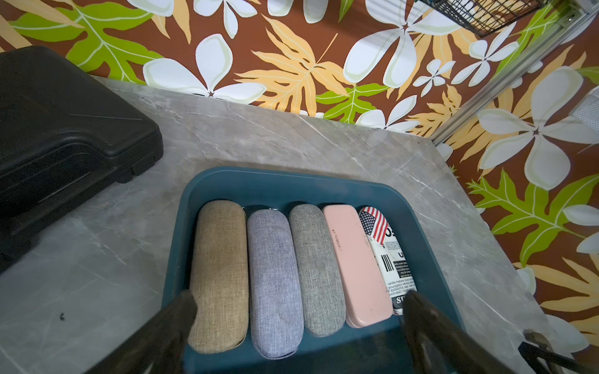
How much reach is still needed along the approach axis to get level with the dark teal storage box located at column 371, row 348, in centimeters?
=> About 9.7cm.
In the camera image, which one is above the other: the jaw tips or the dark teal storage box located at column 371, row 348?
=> The jaw tips.
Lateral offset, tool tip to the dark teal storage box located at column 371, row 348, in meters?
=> Right: 0.099m.
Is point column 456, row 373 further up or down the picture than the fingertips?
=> Down.
